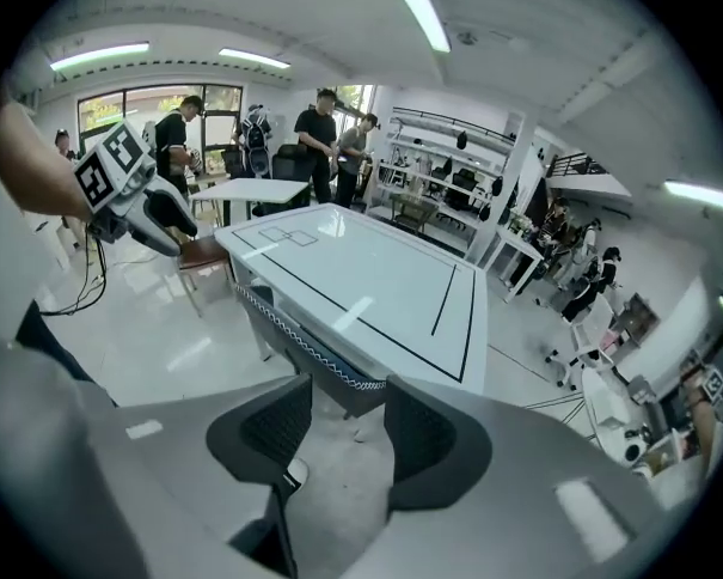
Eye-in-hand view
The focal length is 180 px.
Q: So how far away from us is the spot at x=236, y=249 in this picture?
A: The spot at x=236, y=249 sits about 420 mm away.
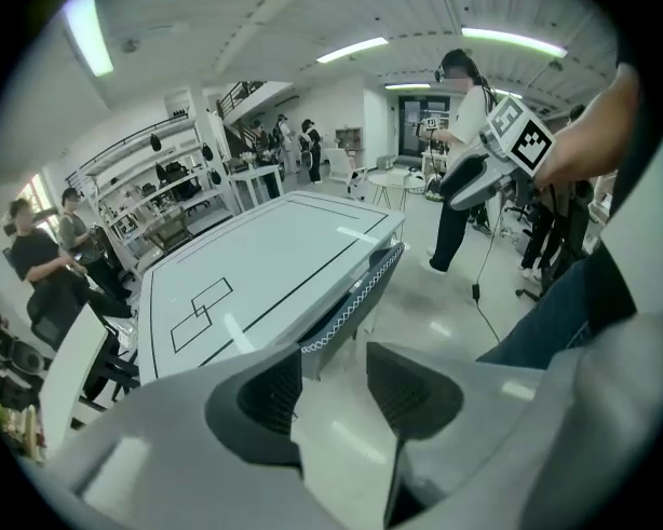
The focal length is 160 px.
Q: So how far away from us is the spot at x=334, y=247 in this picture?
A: The spot at x=334, y=247 sits about 399 mm away.
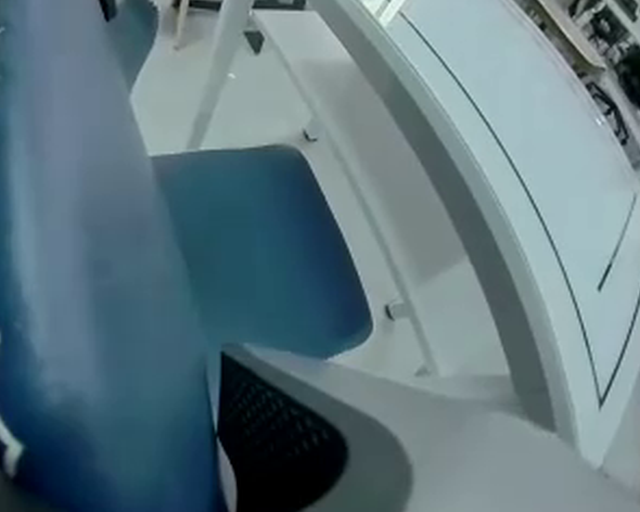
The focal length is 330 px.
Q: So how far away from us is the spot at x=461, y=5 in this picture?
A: The spot at x=461, y=5 sits about 394 mm away.
